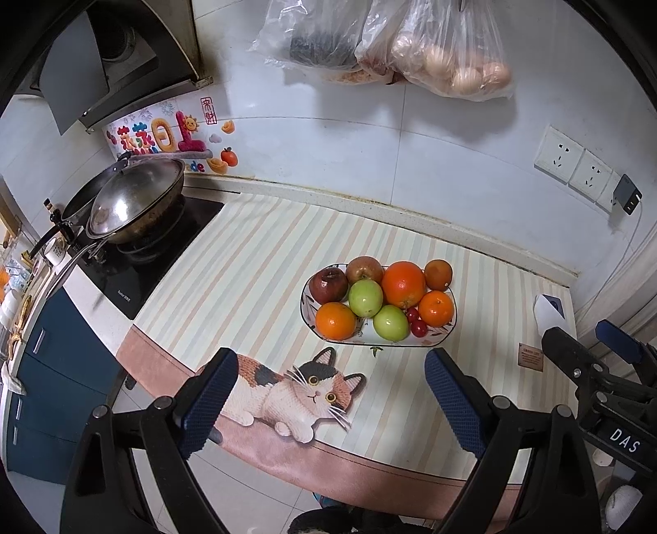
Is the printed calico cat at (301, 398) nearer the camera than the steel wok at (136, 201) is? yep
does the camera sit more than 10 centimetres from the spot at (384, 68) yep
